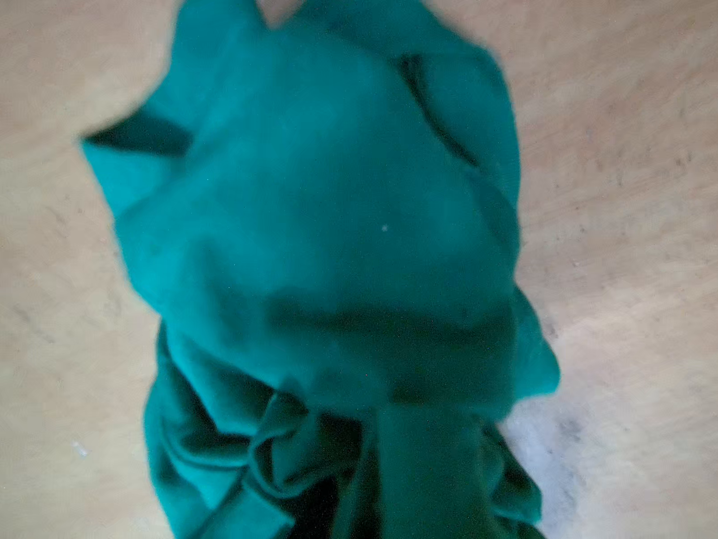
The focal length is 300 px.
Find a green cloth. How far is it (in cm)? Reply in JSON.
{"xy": [307, 176], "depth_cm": 9.8}
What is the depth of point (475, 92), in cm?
10.1
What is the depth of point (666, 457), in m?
0.11
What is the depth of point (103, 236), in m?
0.12
